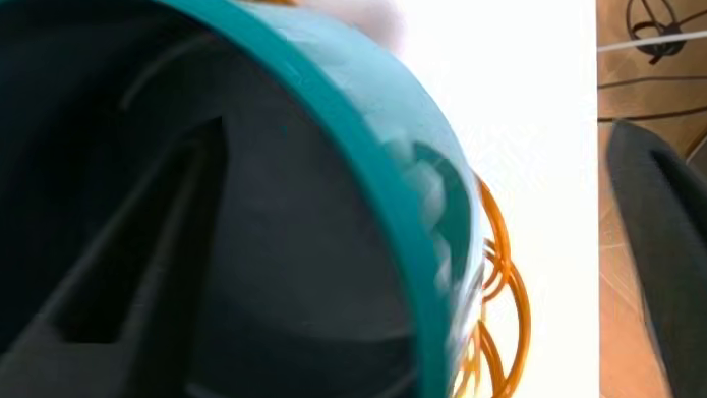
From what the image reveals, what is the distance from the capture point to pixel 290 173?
0.532 feet

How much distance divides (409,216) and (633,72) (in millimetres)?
1017

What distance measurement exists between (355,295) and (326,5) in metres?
0.084

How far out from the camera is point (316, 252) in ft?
0.548

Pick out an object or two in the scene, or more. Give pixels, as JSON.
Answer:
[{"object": "saucepan", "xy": [352, 105]}]

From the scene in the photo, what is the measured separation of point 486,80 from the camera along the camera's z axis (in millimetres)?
203

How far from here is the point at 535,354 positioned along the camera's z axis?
226mm

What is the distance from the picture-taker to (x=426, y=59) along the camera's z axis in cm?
19.8

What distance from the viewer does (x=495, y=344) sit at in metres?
0.221

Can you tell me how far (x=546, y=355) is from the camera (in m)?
0.228

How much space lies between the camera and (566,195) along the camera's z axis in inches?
8.62

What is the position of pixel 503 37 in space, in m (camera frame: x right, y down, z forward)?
(0.046, -0.050, 0.202)

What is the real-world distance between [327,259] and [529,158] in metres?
0.083

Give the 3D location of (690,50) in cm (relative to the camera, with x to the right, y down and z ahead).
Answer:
(52.6, -23.2, 101.3)
